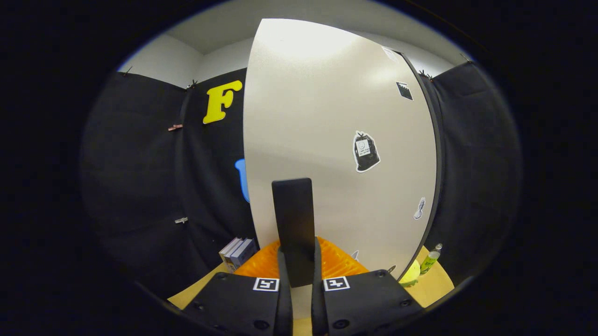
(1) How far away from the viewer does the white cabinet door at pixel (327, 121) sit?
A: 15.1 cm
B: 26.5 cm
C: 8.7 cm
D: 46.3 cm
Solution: A
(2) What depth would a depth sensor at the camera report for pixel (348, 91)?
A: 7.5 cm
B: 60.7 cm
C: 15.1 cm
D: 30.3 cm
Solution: C
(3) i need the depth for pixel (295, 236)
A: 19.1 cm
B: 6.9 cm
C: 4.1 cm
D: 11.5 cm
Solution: D
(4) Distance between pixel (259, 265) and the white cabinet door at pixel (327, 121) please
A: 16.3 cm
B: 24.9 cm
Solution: A
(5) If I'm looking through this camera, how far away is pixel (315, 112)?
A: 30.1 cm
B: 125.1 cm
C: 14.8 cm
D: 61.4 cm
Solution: C
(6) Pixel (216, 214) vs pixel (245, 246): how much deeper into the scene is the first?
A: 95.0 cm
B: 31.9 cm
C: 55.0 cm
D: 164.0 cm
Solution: B
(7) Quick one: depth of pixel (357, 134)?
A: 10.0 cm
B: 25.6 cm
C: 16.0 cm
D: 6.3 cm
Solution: C
